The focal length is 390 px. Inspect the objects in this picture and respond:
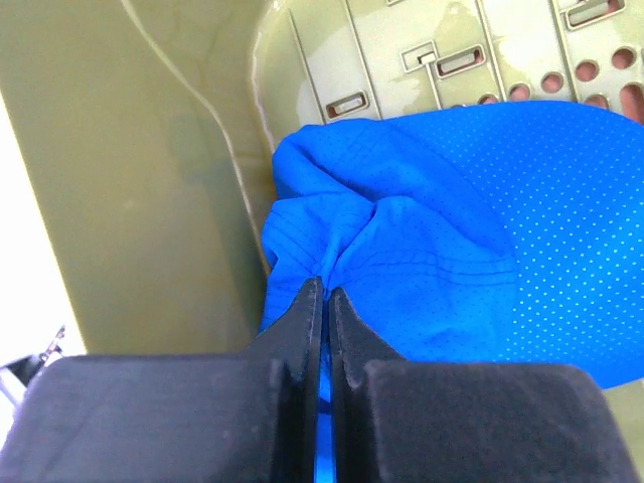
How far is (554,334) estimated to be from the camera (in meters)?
0.201

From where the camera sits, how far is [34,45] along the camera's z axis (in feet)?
0.380

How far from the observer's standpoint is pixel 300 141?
203 mm

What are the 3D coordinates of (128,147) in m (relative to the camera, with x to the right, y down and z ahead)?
(-0.073, -0.036, 0.142)

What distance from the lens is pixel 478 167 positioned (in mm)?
200

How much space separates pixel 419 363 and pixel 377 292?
143 millimetres

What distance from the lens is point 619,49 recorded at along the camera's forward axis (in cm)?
19.2

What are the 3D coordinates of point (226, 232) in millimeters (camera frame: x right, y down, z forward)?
(-49, -6, 192)

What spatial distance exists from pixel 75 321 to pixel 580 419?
12.3cm

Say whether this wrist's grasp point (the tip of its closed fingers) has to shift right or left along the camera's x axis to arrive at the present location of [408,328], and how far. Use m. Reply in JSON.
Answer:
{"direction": "right", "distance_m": 0.038}

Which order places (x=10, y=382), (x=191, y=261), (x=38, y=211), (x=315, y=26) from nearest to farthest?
(x=38, y=211), (x=191, y=261), (x=315, y=26), (x=10, y=382)

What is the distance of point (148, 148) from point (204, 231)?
0.042 m

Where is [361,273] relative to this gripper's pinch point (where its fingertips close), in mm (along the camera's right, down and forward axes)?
(15, -6, 23)

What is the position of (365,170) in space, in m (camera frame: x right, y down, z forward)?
(0.019, -0.037, 0.195)

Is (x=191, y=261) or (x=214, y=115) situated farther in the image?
(x=214, y=115)

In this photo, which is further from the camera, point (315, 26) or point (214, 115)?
point (315, 26)

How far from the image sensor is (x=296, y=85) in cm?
23.8

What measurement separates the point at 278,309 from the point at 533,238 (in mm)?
132

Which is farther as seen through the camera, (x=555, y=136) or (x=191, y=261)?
(x=555, y=136)

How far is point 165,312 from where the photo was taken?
14.4cm

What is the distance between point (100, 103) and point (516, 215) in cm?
18.9

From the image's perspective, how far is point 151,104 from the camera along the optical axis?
6.22 inches

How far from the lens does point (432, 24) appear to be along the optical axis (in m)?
0.213

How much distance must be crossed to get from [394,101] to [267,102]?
0.079m

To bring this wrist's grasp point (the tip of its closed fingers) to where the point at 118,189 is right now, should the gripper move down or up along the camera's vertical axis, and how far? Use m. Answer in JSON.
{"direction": "up", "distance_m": 0.038}

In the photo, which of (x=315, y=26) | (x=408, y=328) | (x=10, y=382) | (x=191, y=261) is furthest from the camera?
(x=10, y=382)

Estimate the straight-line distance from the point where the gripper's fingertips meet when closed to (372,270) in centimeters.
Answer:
3.3
